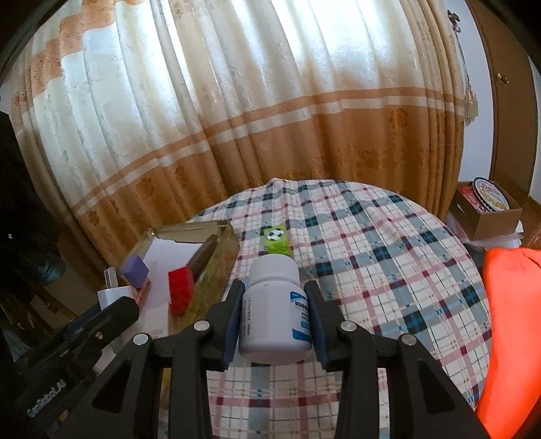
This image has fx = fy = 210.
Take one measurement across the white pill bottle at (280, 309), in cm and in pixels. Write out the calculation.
Real size ≈ 3.2 cm
Endpoints: (241, 309), (308, 309)
Size in pixels = 308 - 241 = 67 px
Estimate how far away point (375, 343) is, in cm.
6.9
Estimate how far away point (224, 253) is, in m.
0.29
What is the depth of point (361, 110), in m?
0.54
